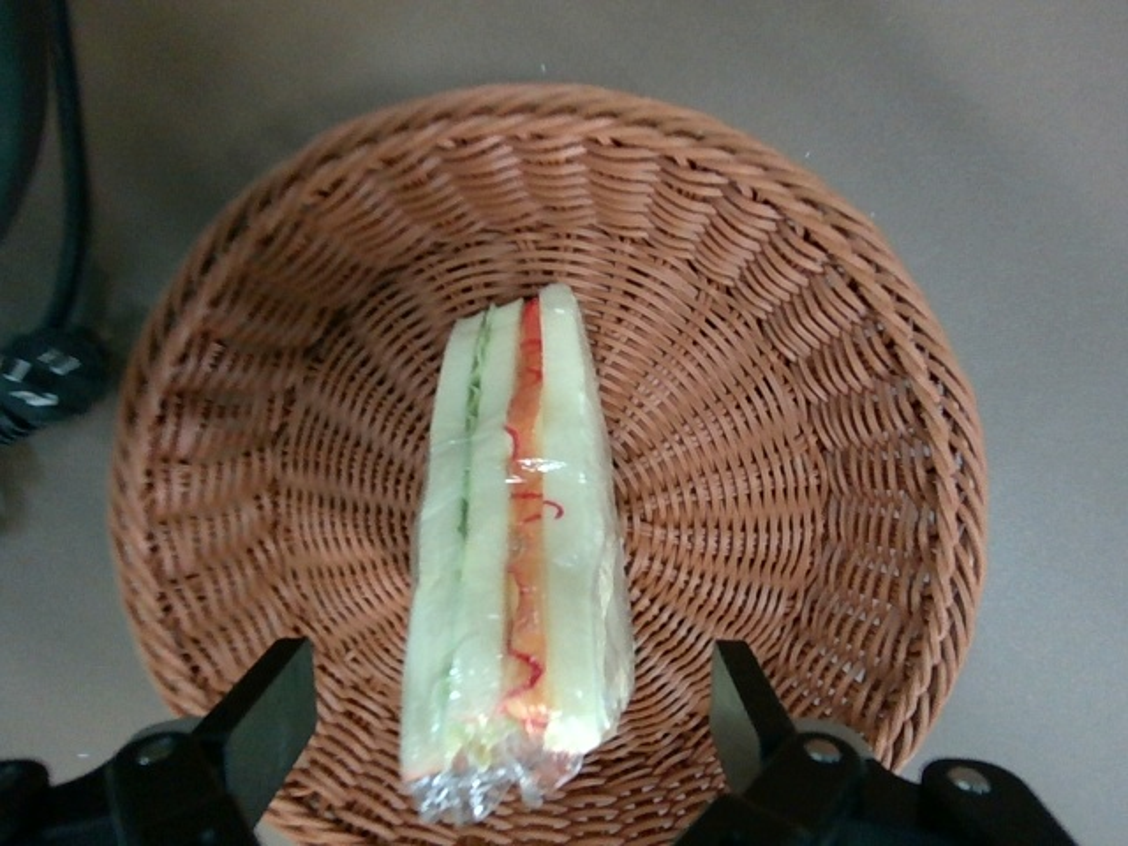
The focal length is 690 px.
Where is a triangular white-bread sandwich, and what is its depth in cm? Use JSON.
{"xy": [519, 670], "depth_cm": 16.3}
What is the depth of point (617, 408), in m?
0.26
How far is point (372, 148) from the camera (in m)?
0.21
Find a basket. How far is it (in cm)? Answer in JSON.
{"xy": [797, 441], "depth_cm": 25.6}
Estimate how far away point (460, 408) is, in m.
0.22
